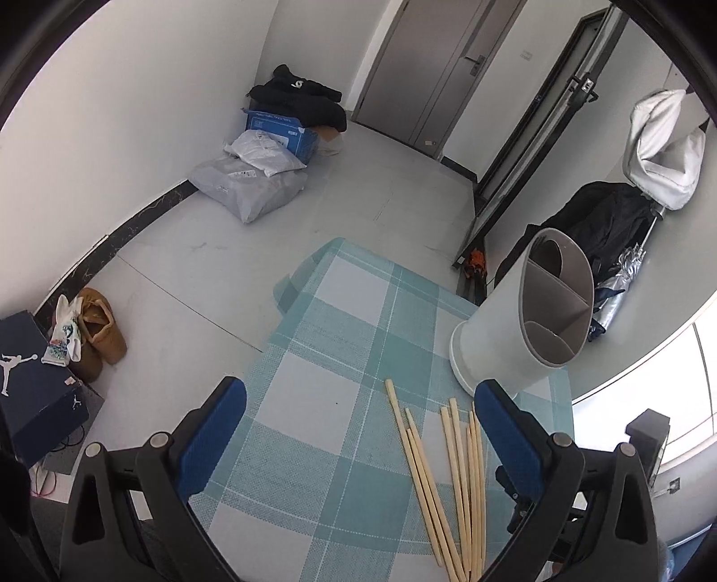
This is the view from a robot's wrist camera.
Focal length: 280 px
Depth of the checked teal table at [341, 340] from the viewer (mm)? Roughly 267 mm from the viewpoint.
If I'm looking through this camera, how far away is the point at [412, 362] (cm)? 28.3 cm from the camera.
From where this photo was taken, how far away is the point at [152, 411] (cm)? Roughly 47.0 cm from the viewpoint.
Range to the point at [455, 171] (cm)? Somewhere near 213.6 cm.
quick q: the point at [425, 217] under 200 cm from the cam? Yes
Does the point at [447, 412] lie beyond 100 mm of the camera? Yes
